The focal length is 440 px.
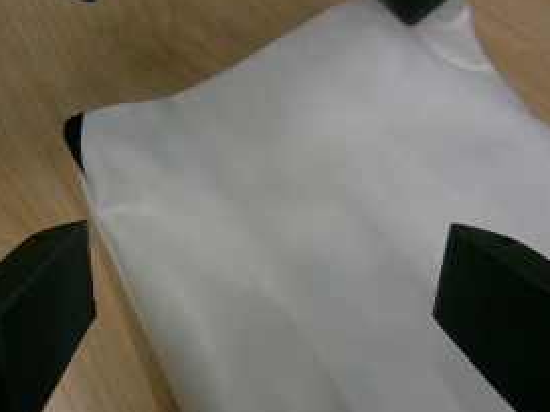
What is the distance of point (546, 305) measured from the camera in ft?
0.245

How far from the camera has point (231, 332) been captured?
0.146 metres

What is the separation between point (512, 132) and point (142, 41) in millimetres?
182

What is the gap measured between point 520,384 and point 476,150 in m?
0.136

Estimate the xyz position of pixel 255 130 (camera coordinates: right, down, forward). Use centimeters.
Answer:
(-0.9, -3.3, 19.3)

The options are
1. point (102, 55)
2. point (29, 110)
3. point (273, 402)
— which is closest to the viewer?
point (273, 402)

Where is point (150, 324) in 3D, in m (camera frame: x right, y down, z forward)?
(-0.042, 0.040, 0.145)

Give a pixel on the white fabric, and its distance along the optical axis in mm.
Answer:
(322, 255), 163 mm

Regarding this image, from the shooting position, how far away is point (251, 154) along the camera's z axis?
18.6 centimetres

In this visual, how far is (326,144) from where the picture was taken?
0.622 ft

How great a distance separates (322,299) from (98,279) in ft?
0.262

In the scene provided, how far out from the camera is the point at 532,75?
0.247 metres

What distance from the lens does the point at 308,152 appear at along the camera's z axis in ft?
0.616

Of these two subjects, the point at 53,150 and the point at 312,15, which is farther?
the point at 312,15

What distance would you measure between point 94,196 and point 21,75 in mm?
88

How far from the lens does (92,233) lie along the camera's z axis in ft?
0.527

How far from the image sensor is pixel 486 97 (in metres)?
0.205
